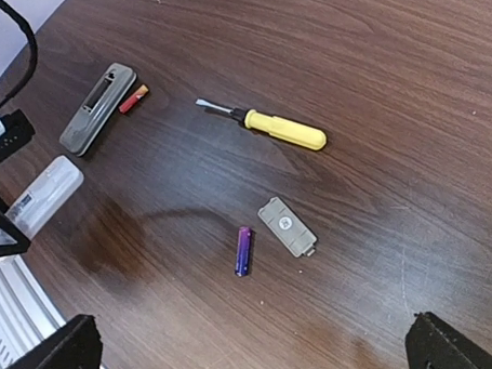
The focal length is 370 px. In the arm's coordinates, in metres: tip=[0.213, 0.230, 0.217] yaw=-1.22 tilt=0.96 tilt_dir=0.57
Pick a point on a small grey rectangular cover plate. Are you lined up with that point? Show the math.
Small grey rectangular cover plate: at (100, 104)
Going straight down, the gripper lands at: (331, 334)
Error right in the picture ~ -0.255 m
Error up in the picture ~ 0.264 m
Picture right, in the arm's axes = (cos(yaw), sin(yaw)) = (cos(-1.22), sin(-1.22)) = (0.344, -0.939)
Picture up, in the arm's axes = (-sin(yaw), cos(yaw)) = (0.939, 0.344)
Move = error right * picture right + error up * picture up = -0.255 * (0.344, -0.939) + 0.264 * (0.939, 0.344) = (0.160, 0.330) m
New position = tip + move = (0.213, 0.230) + (0.160, 0.330) = (0.373, 0.560) m
Distance to move = sqrt(0.160**2 + 0.330**2) = 0.367 m
Lined up (within 0.02 m)? 0.367 >= 0.02, so no
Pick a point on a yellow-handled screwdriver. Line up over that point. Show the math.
Yellow-handled screwdriver: at (282, 129)
Going straight down, the gripper lands at: (331, 334)
Error right in the picture ~ -0.028 m
Error up in the picture ~ 0.187 m
Picture right, in the arm's axes = (cos(yaw), sin(yaw)) = (cos(-1.22), sin(-1.22)) = (0.344, -0.939)
Picture up, in the arm's axes = (-sin(yaw), cos(yaw)) = (0.939, 0.344)
Move = error right * picture right + error up * picture up = -0.028 * (0.344, -0.939) + 0.187 * (0.939, 0.344) = (0.166, 0.091) m
New position = tip + move = (0.213, 0.230) + (0.166, 0.091) = (0.379, 0.321) m
Distance to move = sqrt(0.166**2 + 0.091**2) = 0.189 m
Lined up already (within 0.02 m)? 0.189 >= 0.02, so no
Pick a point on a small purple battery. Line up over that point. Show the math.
Small purple battery: at (244, 232)
Going straight down, the gripper lands at: (331, 334)
Error right in the picture ~ -0.070 m
Error up in the picture ~ 0.095 m
Picture right, in the arm's axes = (cos(yaw), sin(yaw)) = (cos(-1.22), sin(-1.22)) = (0.344, -0.939)
Picture up, in the arm's axes = (-sin(yaw), cos(yaw)) = (0.939, 0.344)
Move = error right * picture right + error up * picture up = -0.070 * (0.344, -0.939) + 0.095 * (0.939, 0.344) = (0.065, 0.098) m
New position = tip + move = (0.213, 0.230) + (0.065, 0.098) = (0.278, 0.328) m
Distance to move = sqrt(0.065**2 + 0.098**2) = 0.118 m
Lined up already (within 0.02 m)? 0.118 >= 0.02, so no
